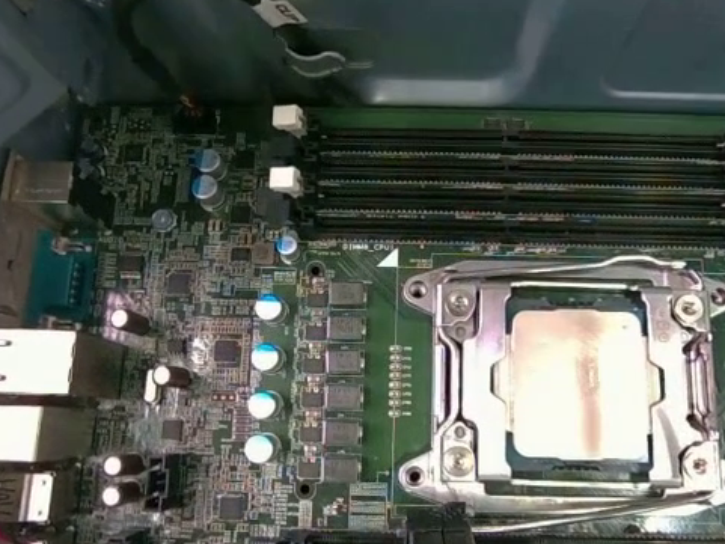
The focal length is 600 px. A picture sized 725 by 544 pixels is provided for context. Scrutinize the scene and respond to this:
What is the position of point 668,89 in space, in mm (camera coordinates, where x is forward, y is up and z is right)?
(186, 58, 98)

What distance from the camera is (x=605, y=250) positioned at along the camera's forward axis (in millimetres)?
184

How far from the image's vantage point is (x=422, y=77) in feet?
0.64

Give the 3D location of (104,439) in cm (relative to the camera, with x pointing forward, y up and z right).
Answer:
(18.0, -5.0, -7.7)

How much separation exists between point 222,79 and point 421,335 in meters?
0.10

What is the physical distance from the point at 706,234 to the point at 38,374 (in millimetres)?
196

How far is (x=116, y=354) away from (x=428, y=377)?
94 millimetres

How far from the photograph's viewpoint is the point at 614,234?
18.4 cm

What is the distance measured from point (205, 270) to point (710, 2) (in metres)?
0.16

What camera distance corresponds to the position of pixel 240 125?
0.20 meters

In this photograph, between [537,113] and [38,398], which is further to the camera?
[537,113]

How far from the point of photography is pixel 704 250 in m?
0.18

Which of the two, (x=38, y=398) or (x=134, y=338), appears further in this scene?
(x=134, y=338)

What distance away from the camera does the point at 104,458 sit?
0.18 m

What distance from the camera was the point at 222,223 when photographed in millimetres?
195

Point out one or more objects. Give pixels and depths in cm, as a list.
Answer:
- motherboard [211,326]: 18.7 cm
- locking lever [632,510]: 16.3 cm
- cpu cover [469,382]: 17.2 cm

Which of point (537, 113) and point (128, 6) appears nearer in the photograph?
point (128, 6)

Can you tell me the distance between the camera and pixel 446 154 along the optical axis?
0.20 m
